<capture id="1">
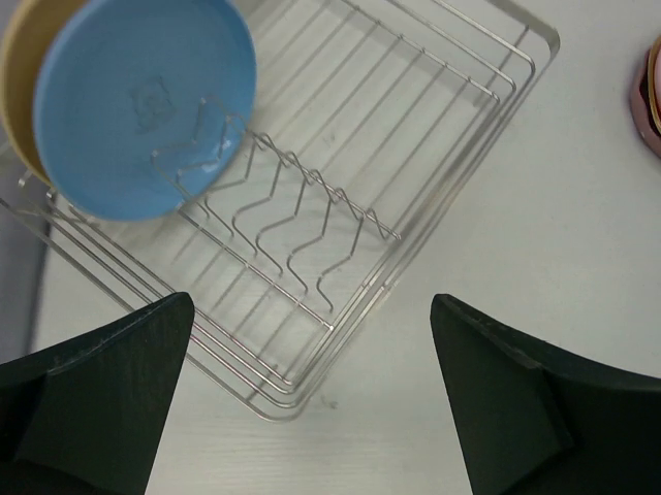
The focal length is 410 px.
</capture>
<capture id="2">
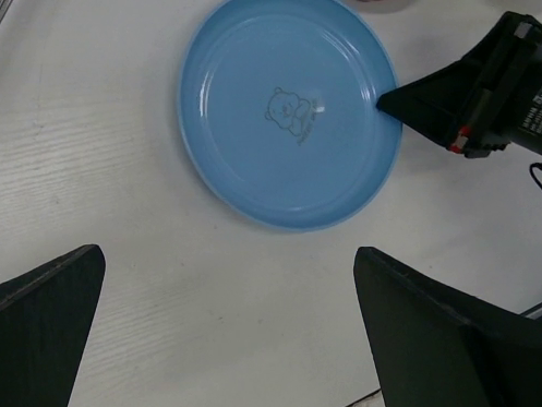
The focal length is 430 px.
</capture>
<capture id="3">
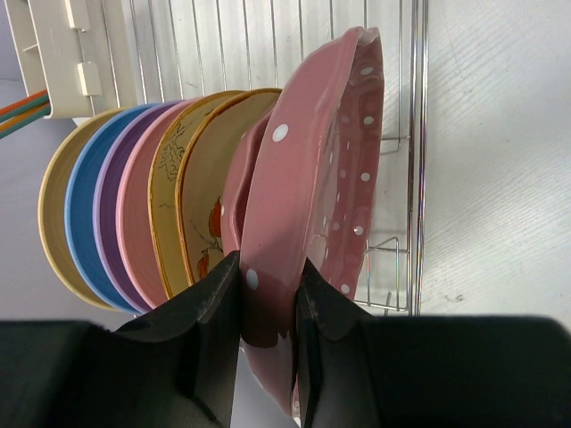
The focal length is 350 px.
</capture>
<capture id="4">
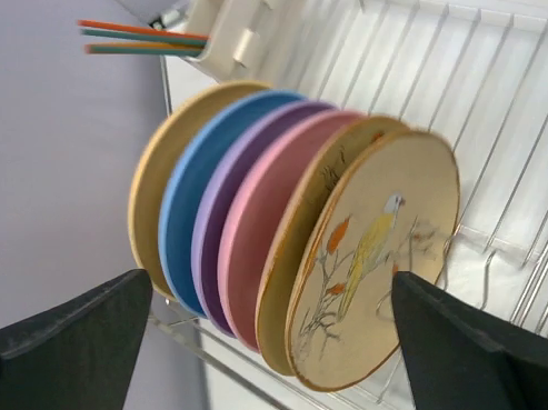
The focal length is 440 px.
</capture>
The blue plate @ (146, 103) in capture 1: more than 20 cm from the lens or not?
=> Yes
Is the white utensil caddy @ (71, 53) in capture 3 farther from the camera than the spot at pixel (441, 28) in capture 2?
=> No
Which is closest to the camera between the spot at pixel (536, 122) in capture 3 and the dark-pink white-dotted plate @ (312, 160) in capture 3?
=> dark-pink white-dotted plate @ (312, 160) in capture 3
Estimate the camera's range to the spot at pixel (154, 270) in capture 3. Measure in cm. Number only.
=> 23.5
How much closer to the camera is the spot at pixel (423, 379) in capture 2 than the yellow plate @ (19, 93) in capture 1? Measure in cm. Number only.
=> 14.8
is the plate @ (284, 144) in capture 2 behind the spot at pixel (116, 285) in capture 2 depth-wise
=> Yes
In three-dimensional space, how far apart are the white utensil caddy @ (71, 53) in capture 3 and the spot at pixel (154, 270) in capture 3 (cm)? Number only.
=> 23.4
